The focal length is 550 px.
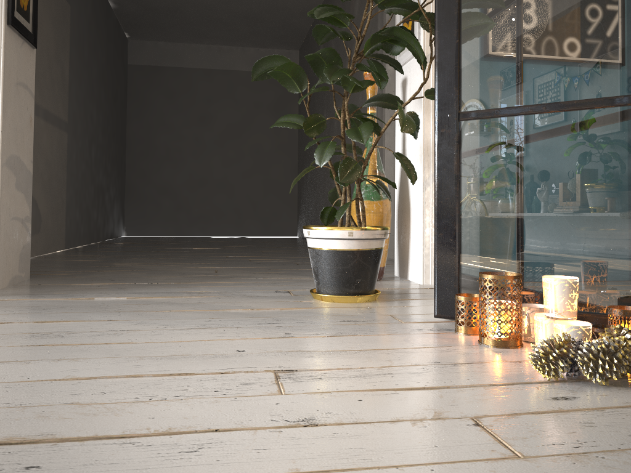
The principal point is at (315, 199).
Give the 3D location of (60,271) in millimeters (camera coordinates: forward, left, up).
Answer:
(3141, 1468, -419)

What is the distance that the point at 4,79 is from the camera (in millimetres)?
2418

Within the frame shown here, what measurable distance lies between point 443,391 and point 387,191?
1.35 m

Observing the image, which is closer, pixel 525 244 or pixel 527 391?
pixel 527 391

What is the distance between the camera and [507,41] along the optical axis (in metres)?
1.67

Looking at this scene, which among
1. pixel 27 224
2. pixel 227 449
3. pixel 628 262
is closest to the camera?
pixel 227 449

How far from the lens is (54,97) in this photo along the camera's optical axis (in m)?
4.64

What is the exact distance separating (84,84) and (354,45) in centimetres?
282

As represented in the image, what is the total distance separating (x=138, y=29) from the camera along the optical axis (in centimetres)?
787

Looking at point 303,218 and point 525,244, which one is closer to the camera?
point 525,244

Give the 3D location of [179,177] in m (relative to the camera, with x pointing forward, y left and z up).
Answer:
(8.40, 2.09, 0.33)

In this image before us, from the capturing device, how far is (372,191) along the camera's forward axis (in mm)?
2806

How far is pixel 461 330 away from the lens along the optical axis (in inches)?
61.6

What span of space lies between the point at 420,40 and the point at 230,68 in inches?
245

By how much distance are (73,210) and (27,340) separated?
13.7 ft

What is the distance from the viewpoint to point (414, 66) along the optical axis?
286 centimetres

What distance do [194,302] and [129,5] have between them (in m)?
5.95

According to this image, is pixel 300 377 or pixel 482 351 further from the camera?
pixel 482 351

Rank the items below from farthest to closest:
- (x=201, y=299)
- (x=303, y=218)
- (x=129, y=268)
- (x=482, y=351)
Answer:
(x=303, y=218), (x=129, y=268), (x=201, y=299), (x=482, y=351)

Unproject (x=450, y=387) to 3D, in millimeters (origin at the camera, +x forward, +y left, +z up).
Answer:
(1084, -269, -374)

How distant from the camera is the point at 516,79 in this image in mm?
1649

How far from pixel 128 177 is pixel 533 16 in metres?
7.50

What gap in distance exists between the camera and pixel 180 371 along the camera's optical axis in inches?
45.8
